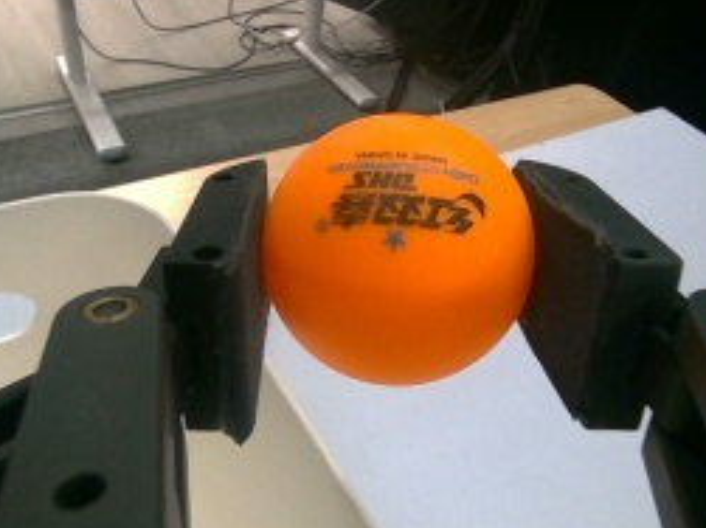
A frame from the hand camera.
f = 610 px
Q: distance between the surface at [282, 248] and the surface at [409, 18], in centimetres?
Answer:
210.0
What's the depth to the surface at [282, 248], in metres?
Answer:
0.097
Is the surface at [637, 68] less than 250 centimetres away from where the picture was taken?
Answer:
Yes
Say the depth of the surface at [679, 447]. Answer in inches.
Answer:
3.1
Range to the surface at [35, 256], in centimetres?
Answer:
21.9
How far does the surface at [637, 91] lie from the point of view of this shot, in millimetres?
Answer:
1521
